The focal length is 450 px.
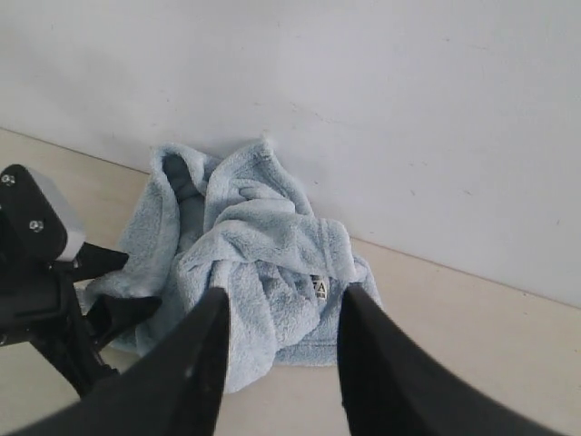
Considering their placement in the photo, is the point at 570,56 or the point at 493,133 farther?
the point at 493,133

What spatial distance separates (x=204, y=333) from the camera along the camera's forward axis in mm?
89

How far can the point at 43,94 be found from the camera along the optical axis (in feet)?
1.778

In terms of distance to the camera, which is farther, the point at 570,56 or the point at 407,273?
the point at 407,273

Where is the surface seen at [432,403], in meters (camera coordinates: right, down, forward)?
(0.021, 0.031, 0.067)

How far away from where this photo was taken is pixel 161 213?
1.517 ft

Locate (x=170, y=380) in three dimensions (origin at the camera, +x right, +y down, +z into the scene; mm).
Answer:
(-19, 29, 73)

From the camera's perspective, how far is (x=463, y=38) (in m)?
0.314

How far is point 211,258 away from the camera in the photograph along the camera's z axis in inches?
14.25

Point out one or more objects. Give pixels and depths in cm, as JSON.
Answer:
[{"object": "towel", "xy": [246, 236], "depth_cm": 36.7}, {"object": "small label", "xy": [318, 287], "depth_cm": 42.1}]

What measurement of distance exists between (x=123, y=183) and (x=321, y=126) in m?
0.277

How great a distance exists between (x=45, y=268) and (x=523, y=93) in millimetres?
334

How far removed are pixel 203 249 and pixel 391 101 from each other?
0.196 m

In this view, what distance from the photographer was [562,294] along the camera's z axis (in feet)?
1.486

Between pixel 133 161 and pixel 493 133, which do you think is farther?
pixel 133 161

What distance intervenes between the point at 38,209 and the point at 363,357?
8.59 inches

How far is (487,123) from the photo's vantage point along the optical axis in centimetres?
35.3

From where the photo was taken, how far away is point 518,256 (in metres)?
0.439
